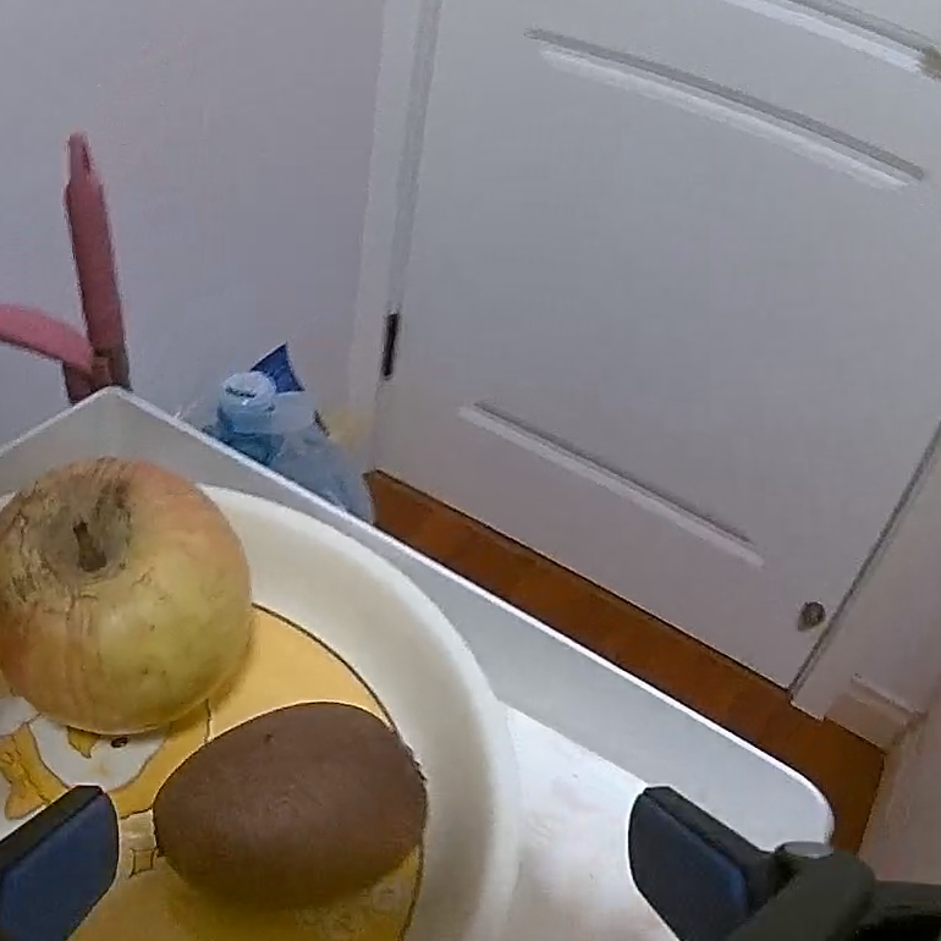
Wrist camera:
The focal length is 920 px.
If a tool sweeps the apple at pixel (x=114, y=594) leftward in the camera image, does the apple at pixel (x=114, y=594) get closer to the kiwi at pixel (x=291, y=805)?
no

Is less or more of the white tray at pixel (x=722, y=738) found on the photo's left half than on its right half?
less

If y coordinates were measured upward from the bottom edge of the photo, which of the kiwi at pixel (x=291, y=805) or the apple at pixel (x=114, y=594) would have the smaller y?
the kiwi

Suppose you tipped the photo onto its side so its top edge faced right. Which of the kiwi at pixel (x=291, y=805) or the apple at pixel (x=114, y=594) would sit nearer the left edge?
the kiwi

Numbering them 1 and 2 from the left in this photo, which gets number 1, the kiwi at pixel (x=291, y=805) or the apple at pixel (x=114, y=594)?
the apple

